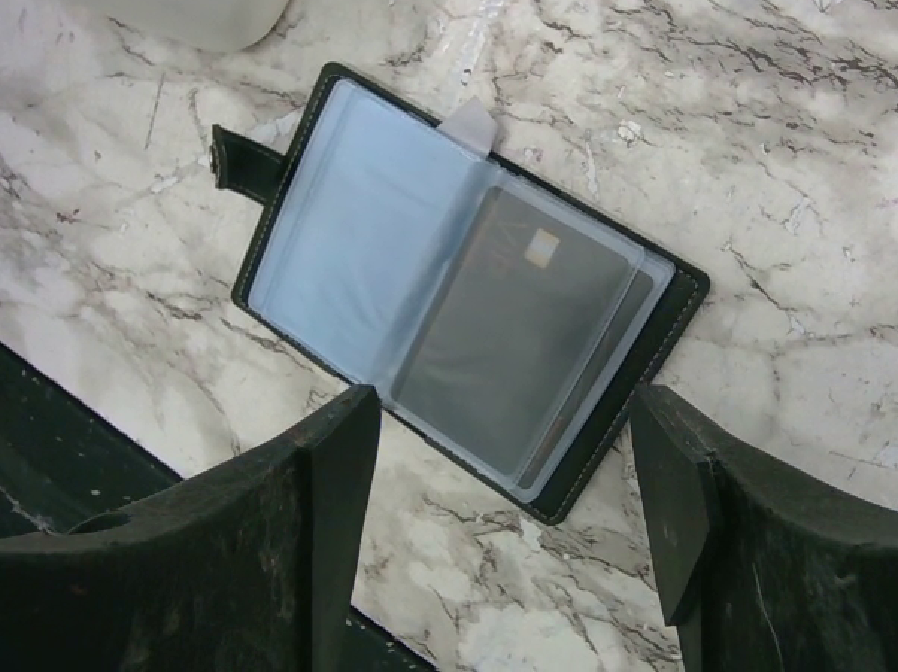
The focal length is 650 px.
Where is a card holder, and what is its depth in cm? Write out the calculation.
Location: (463, 291)
Edge pixels: (352, 381), (496, 155)
Apparent size = sqrt((496 - 352)**2 + (381 - 155)**2) = 268 px
Actual size ~ 9.8 cm
Distance = focal length * actual size / apparent size = 650 * 9.8 / 268 = 23.8 cm
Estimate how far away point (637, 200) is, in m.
0.21
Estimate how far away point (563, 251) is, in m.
0.21
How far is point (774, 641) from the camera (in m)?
0.07
